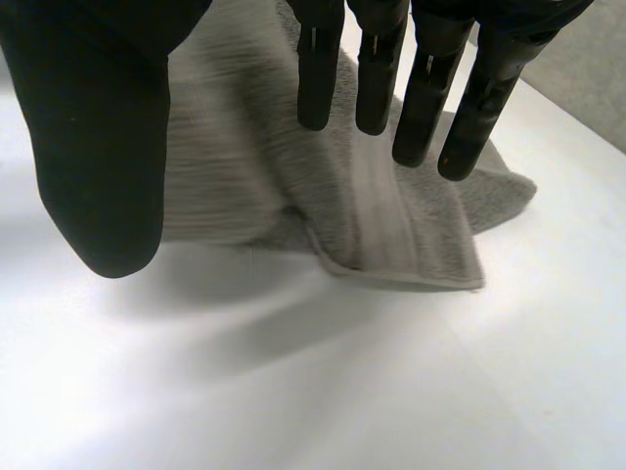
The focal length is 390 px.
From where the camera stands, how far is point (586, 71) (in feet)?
2.01

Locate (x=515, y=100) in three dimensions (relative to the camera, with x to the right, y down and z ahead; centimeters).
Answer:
(33.0, -21.0, 61.2)

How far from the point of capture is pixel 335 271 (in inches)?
10.65

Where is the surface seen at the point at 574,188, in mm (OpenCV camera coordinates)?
(313, -51, 451)

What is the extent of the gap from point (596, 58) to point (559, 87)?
61 millimetres

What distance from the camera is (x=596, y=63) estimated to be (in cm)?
59.9

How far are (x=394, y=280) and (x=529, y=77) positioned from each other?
61.0 cm

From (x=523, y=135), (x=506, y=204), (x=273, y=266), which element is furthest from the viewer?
(x=523, y=135)

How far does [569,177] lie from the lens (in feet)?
1.53

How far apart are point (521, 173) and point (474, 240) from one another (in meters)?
0.17

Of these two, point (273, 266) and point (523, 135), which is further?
point (523, 135)

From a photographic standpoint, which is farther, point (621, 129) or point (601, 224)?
point (621, 129)

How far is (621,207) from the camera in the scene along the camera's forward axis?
1.487 ft

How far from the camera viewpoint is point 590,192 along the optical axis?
0.46 meters

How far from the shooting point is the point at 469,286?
0.947 feet

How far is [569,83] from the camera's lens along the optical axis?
2.079ft

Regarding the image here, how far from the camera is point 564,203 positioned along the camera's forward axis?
417 mm

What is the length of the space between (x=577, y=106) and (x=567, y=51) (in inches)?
3.59

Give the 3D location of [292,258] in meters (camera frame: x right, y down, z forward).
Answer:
(-0.012, 0.019, 0.269)

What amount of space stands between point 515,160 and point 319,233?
312 mm

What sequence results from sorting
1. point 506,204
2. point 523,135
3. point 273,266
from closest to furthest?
point 273,266, point 506,204, point 523,135

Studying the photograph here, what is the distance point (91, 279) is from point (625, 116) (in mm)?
736

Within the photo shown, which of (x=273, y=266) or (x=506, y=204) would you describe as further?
(x=506, y=204)
